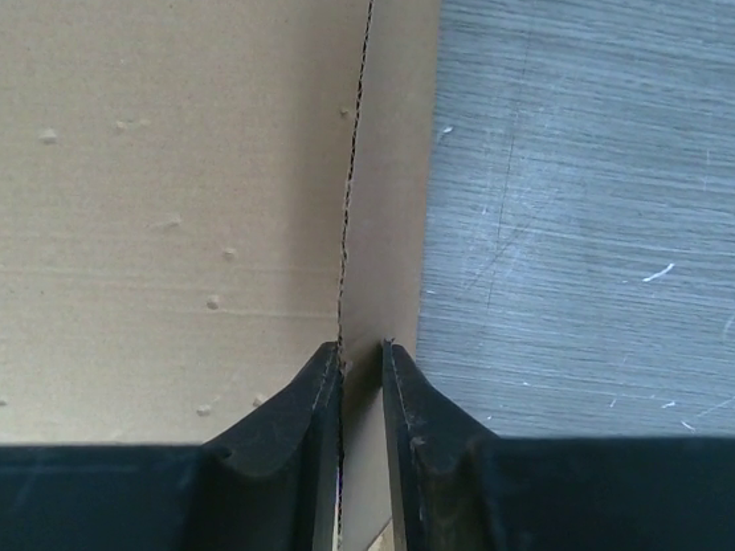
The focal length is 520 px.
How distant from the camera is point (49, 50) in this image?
0.170 metres

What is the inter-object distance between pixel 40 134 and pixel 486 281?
173 mm

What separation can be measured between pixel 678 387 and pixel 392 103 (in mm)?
181

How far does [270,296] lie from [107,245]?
0.067m

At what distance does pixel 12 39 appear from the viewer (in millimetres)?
168

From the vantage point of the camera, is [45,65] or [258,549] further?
[45,65]

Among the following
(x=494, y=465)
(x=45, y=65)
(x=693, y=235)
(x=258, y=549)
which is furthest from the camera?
(x=693, y=235)

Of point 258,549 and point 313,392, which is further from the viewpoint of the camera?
point 313,392

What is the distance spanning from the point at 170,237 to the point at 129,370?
2.94 inches

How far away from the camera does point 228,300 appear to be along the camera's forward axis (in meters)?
0.215

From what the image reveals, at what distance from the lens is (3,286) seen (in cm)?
21.6

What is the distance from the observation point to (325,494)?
0.101 m

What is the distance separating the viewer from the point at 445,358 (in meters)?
0.227

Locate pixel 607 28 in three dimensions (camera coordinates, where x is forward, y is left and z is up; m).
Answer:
(0.162, -0.074, 0.077)

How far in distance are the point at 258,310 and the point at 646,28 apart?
0.558 feet

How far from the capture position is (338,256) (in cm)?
20.5

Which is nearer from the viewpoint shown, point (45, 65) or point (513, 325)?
point (45, 65)

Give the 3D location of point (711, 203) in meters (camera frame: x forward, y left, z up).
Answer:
(0.189, -0.126, 0.026)

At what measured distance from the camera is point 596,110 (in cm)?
17.4

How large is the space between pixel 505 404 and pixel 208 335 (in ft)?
0.452

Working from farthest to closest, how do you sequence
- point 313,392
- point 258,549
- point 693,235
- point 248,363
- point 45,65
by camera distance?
point 248,363, point 693,235, point 45,65, point 313,392, point 258,549

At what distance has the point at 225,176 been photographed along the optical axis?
18.9 centimetres

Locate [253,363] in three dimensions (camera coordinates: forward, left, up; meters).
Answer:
(0.232, 0.051, -0.039)
